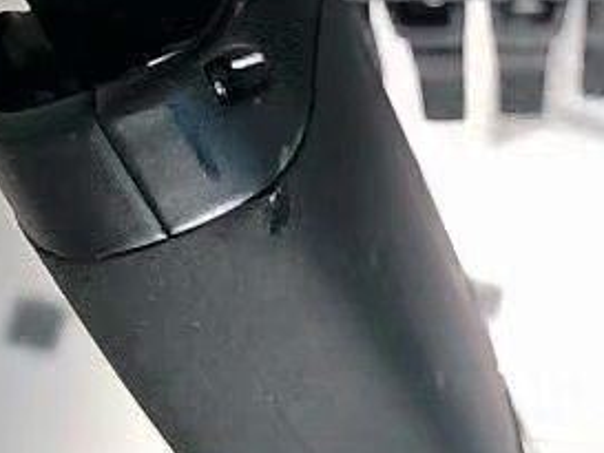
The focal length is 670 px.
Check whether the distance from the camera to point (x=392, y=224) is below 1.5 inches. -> Nope.
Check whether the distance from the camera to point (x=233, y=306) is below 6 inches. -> Yep.
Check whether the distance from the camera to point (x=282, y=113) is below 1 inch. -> Nope.
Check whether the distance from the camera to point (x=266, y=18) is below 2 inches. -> Nope.
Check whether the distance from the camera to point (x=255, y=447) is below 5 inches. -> Yep.
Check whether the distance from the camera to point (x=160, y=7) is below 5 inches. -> Yep.
